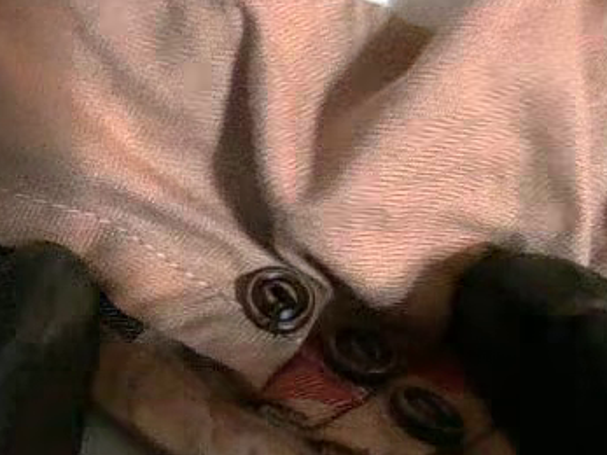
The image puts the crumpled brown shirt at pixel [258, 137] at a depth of 3.7 in.
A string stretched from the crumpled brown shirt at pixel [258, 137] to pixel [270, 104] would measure 0.2 in.
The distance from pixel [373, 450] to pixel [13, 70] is 2.6 in.
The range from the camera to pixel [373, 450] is 3.3 in.
